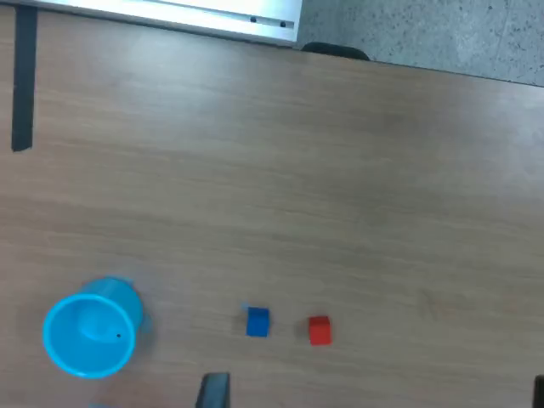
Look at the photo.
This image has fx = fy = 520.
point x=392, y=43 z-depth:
1233mm
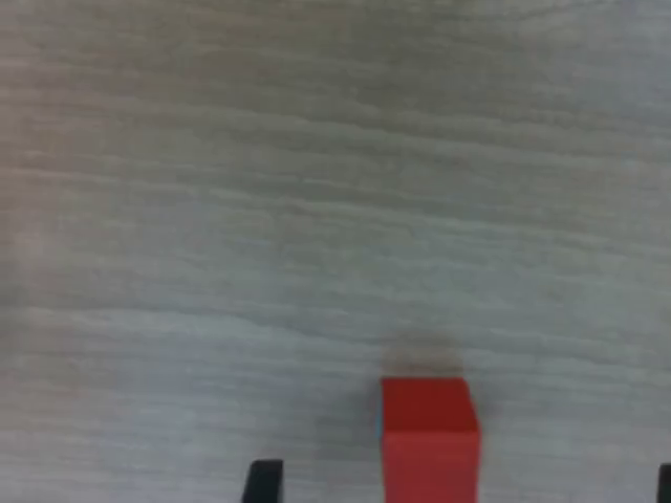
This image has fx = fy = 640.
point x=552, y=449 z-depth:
200mm
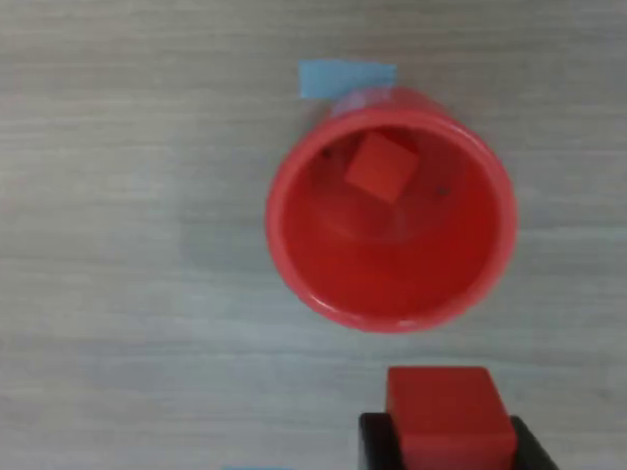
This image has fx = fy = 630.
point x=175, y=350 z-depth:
367mm
